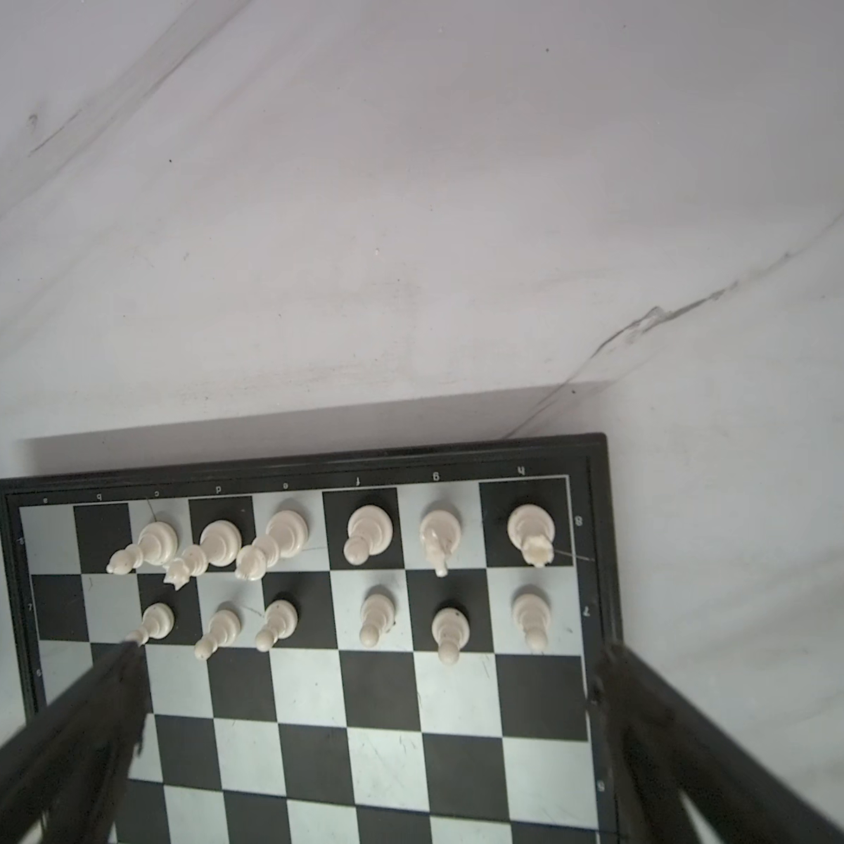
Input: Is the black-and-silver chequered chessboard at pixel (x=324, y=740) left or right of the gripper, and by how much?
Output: 0.7 inches to the left, roughly.
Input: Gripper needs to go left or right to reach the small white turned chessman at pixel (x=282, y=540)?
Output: My answer: left.
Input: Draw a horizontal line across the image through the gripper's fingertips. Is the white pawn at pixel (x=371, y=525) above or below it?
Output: The white pawn at pixel (x=371, y=525) appears above the gripper's fingertips in the image.
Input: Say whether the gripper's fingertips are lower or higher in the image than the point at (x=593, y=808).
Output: In the image, the gripper's fingertips appear higher than the point at (x=593, y=808).
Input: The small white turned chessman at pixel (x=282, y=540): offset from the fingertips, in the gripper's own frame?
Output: The TCP reaches the small white turned chessman at pixel (x=282, y=540) after a tool-frame translation of 1.4 inches to the left, 2.3 inches down and 4.0 inches forward.
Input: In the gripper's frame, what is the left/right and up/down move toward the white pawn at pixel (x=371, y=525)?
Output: In the end effector's frame, pointing the fingers straight at the white pawn at pixel (x=371, y=525) calls for a shift of 0.1 inches to the right and 1.9 inches down.
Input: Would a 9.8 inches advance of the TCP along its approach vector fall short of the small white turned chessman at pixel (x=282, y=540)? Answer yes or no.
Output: No
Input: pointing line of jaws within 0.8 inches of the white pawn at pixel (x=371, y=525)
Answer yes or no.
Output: No
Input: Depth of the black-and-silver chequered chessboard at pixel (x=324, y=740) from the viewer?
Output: It's 8.9 inches away.
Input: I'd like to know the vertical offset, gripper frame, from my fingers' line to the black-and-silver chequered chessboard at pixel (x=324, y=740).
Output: Around 6.0 inches down, I think.
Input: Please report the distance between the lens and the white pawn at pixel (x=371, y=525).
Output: The white pawn at pixel (x=371, y=525) sits about 8.0 inches away.
